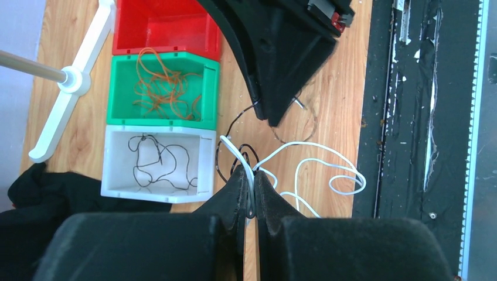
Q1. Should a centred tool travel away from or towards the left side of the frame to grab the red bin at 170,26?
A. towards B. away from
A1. A

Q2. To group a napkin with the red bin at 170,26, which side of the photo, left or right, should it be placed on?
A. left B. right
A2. A

